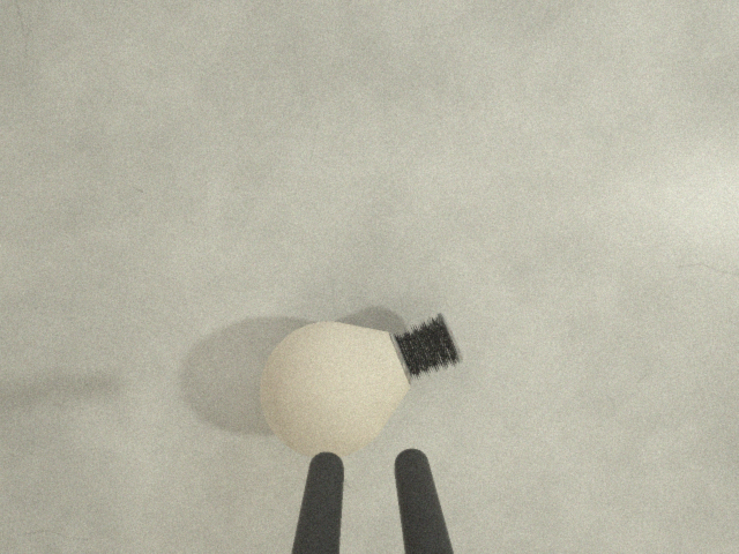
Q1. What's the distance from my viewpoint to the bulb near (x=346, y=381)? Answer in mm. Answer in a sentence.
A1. I'd say 200 millimeters.

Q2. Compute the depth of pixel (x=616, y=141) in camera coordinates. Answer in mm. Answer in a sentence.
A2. I'd estimate 249 millimeters.

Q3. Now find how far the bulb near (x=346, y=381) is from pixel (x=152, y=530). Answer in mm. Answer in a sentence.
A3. I get 150 millimeters.

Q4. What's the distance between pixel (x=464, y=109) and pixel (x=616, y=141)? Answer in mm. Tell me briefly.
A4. Best guess: 76 millimeters.

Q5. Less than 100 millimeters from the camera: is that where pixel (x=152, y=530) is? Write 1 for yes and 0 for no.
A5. 0

